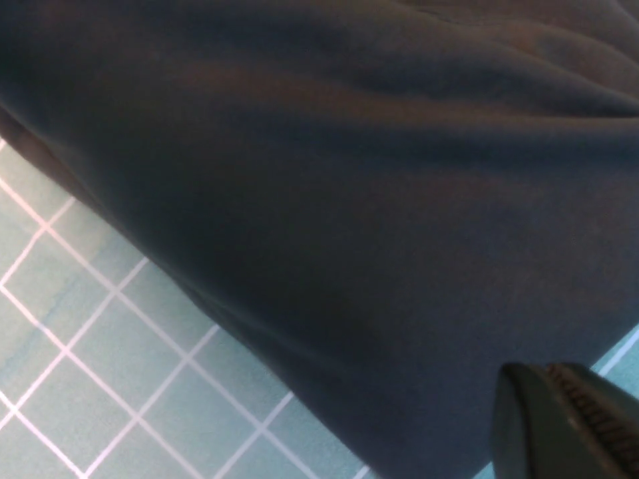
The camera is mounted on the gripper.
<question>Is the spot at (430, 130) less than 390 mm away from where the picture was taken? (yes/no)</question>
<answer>Yes.</answer>
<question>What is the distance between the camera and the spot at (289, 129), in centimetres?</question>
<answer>26.8 cm.</answer>
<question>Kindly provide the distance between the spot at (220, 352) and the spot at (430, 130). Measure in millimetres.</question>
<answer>141 mm.</answer>
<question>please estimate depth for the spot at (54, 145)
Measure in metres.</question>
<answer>0.291 m.</answer>
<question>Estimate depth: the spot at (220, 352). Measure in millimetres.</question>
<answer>287 mm.</answer>
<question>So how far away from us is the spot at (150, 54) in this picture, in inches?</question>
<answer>10.9 in.</answer>
